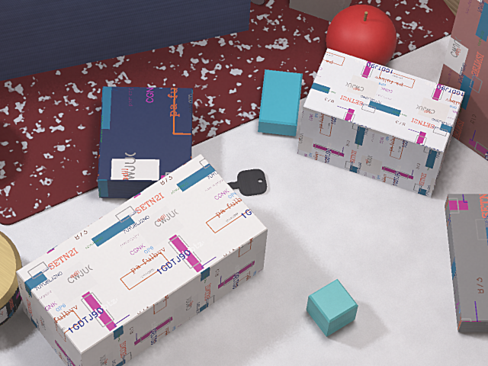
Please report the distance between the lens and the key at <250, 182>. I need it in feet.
4.1 feet
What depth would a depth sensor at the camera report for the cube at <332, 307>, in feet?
3.8 feet
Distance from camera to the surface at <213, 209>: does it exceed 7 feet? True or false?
false
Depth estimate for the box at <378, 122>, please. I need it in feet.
3.9 feet
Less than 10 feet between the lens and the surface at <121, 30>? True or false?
true
